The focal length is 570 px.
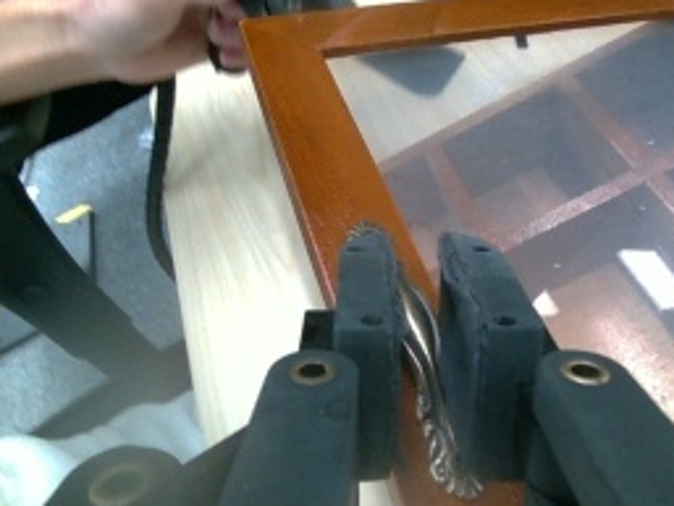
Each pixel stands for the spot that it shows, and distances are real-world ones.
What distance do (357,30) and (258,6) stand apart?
0.045 m

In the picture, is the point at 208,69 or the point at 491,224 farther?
the point at 208,69

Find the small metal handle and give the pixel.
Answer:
[428, 370]

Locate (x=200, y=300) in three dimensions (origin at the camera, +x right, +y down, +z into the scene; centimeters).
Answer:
(-7.9, 2.7, 33.6)

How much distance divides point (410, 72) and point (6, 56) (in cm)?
22.4

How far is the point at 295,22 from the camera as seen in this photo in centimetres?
22.0

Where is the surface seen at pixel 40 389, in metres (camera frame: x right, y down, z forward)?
(-0.714, 0.329, 1.404)

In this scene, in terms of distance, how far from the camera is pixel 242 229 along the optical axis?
0.350 meters

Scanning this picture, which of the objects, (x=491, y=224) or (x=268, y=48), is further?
(x=268, y=48)

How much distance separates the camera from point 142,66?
29.9 centimetres

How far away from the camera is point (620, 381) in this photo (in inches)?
2.66

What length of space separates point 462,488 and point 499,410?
0.020 m

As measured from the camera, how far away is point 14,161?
1.161 feet

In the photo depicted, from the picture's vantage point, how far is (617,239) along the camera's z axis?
0.170m

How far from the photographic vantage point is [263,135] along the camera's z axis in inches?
15.20

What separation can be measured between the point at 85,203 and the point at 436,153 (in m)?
1.776

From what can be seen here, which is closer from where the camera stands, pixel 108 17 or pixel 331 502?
pixel 331 502

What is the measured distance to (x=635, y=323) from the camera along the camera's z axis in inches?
5.90
